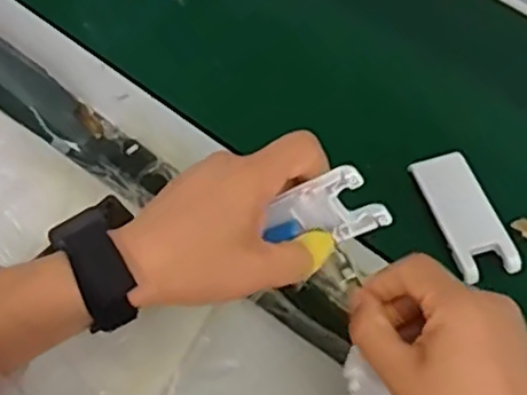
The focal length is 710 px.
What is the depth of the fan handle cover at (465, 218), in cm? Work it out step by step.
Endpoints: (450, 152), (511, 274)
Actual size ≈ 9.8 cm
Apparent size = √((511 − 450)² + (274 − 152)²) = 136 px
Depth = focal length × actual size / apparent size = 710 × 9.8 / 136 = 51.2 cm
